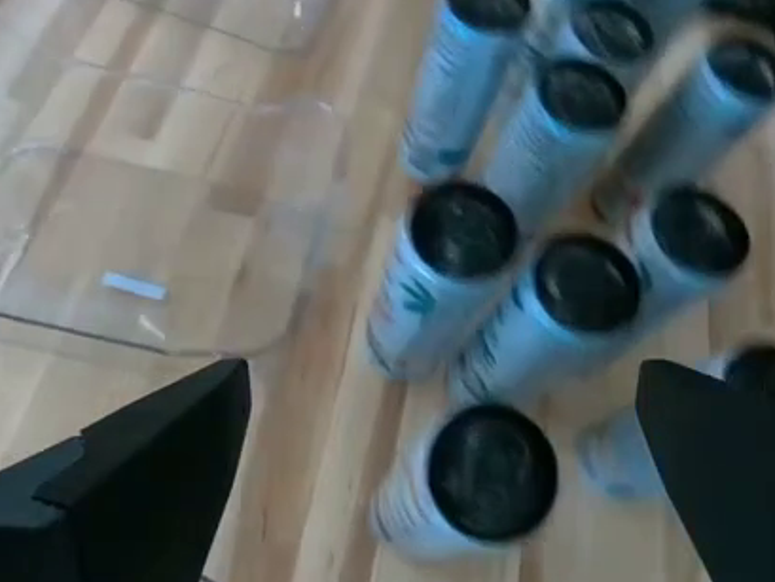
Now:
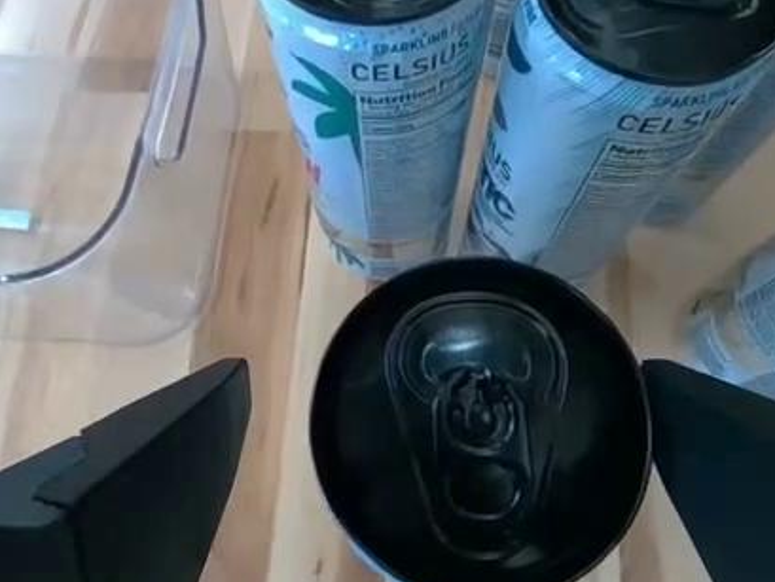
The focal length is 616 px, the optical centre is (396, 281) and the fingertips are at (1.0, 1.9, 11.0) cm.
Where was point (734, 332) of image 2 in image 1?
[606, 453]
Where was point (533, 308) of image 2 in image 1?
[517, 429]
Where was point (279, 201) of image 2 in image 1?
[334, 312]
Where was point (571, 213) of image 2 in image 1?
[529, 373]
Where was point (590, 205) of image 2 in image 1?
[539, 371]
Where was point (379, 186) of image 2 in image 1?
[425, 337]
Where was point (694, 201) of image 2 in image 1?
[595, 369]
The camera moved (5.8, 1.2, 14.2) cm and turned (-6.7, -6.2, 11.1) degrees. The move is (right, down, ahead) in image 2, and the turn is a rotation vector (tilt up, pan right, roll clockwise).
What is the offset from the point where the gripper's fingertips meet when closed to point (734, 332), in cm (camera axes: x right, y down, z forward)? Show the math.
Same point in image 1: (606, 453)
Lens distortion: small
Corrected for the turn = (606, 453) rotated by (6.7, 6.2, -11.1) degrees = (701, 333)
Parallax in x = 701 - 734 = -33 px
Pixels from centre = 701 - 396 = 305 px
Depth = (focal length * move right - pixels from centre * move ahead) / parallax = (616 * 5.8 - 305 * 14.2) / (-33) = (3572.8 - 4331) / (-33) = -758.2 / (-33) = 23.0 cm
Right of the camera = (x - centre x) * depth / focal length = (734 - 396) * 23.0 / 616 = 12.6 cm
Down from the camera = (y - centre y) * depth / focal length = (332 - 281) * 23.0 / 616 = 1.9 cm
From the fingertips = (right, down, depth) - fingertips = (12.6, 1.9, 23.0) - (1.0, 1.9, 11.0) = (11.6, 0.0, 12.0) cm
Between the fingers? no
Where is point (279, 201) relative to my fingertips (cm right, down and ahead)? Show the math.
Same point in image 1: (334, 312)
Lens distortion: small
Corrected for the turn = (334, 312) rotated by (6.7, 6.2, -11.1) degrees = (401, 245)
Parallax in x = 401 - 279 = 122 px
Pixels from centre = 401 - 396 = 5 px
Depth = (focal length * move right - pixels from centre * move ahead) / parallax = (616 * 5.8 - 5 * 14.2) / 122 = (3572.8 - 71) / 122 = 3501.8 / 122 = 28.7 cm
Right of the camera = (x - centre x) * depth / focal length = (279 - 396) * 28.7 / 616 = -5.5 cm
Down from the camera = (y - centre y) * depth / focal length = (201 - 281) * 28.7 / 616 = -3.7 cm
From the fingertips = (right, down, depth) - fingertips = (-5.5, -3.7, 28.7) - (1.0, 1.9, 11.0) = (-6.5, -5.6, 17.7) cm
Between the fingers? no
